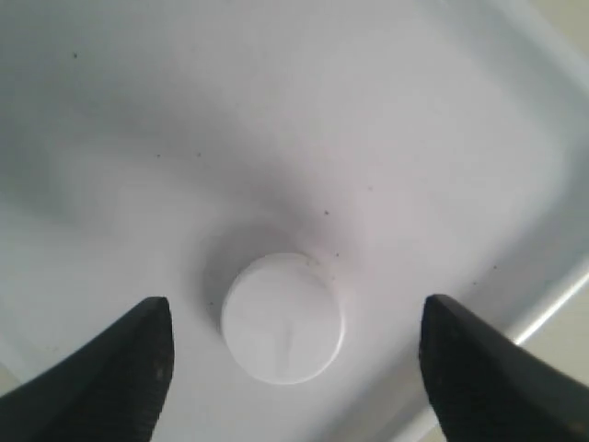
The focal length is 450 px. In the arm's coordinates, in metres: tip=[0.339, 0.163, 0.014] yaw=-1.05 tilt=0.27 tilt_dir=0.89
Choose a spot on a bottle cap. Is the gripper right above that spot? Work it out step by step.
Bottle cap: at (283, 317)
Going straight down, the gripper lands at: (306, 292)
Error right in the picture ≈ -0.008 m
Error up in the picture ≈ -0.009 m
Picture right, in the arm's axes = (cos(yaw), sin(yaw)) = (cos(-1.05), sin(-1.05)) = (0.498, -0.867)
Picture up, in the arm's axes = (-sin(yaw), cos(yaw)) = (0.867, 0.498)
Move = error right × picture right + error up × picture up = -0.008 × (0.498, -0.867) + (-0.009) × (0.867, 0.498) = (-0.012, 0.002) m
New position = tip + move = (0.339, 0.163) + (-0.012, 0.002) = (0.327, 0.165) m
Distance to move = √((-0.012)² + 0.002²) = 0.012 m
Lined up (within 0.02 m)? 0.012 < 0.02, so yes
